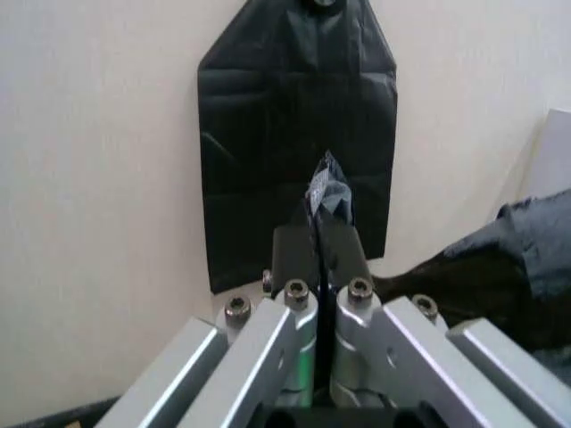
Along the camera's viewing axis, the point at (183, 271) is 0.453 meters out.
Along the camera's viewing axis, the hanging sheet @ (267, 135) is 0.402 meters out.
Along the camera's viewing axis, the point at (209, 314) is 0.495 meters out.
